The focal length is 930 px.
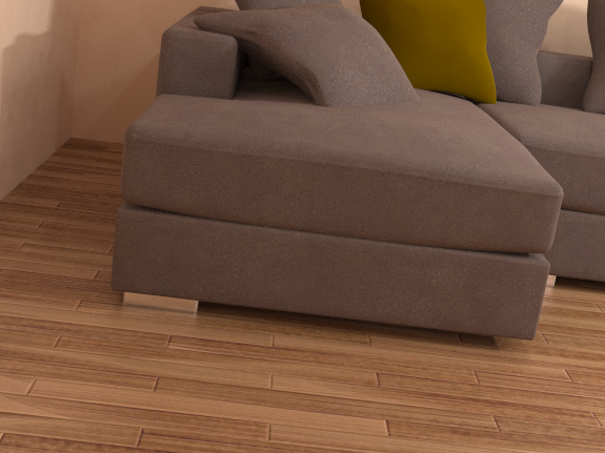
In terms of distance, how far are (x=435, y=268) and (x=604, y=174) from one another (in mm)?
945

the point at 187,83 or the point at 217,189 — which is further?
the point at 187,83

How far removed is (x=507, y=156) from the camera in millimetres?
2842

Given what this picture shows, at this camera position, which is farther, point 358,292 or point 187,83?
point 187,83

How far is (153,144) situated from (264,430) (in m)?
0.88

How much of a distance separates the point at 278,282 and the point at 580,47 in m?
2.60

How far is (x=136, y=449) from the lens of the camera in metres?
2.03

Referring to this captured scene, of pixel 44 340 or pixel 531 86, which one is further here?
pixel 531 86

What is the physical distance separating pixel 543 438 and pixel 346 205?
2.67ft

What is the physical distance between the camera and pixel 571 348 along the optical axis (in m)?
2.91

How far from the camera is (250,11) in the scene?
10.8 ft

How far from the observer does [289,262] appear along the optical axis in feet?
8.87

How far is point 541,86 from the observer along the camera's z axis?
4036 mm

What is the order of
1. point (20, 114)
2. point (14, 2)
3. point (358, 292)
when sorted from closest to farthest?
point (358, 292) → point (14, 2) → point (20, 114)

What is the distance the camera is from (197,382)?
237 cm

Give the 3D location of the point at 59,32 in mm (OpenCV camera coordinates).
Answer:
(-1093, -876, 4157)

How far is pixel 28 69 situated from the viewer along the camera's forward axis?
372 cm

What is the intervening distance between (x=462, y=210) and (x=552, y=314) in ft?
2.41

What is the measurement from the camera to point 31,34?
368 centimetres

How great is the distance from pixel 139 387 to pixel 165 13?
8.76 feet

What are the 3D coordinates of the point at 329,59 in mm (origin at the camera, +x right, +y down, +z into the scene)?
(92, -564, 3126)

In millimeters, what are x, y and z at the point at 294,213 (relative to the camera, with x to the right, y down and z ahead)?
(-24, -36, 2660)

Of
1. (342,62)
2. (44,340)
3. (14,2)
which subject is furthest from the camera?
(14,2)
